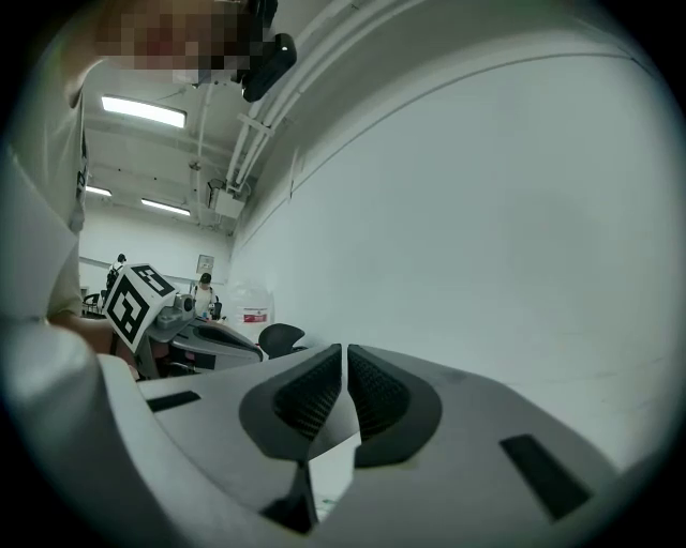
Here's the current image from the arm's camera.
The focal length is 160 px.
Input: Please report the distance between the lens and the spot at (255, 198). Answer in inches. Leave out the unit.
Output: 105.9
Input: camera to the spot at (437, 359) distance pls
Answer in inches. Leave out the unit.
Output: 14.4
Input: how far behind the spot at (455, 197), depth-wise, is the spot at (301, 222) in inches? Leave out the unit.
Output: 26.4
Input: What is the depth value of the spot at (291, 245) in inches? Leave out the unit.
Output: 44.5
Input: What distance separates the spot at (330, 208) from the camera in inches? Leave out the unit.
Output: 32.9
